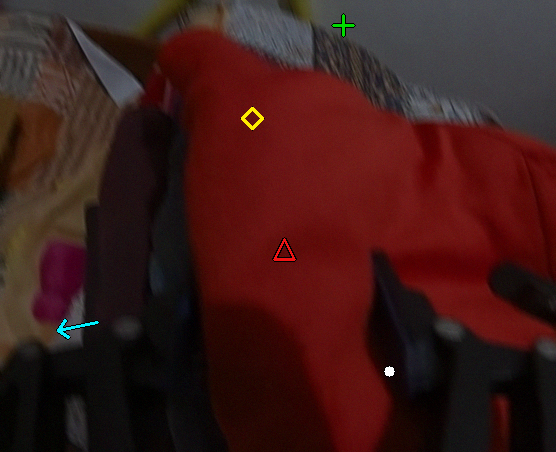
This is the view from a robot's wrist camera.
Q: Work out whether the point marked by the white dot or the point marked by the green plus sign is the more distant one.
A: The point marked by the green plus sign lies farther out.
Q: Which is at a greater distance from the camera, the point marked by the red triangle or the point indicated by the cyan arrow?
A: Probably the point indicated by the cyan arrow.
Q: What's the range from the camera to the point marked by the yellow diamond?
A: It's about 86 mm away.
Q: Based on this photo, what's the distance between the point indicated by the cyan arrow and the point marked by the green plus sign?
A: I get 1272 mm.
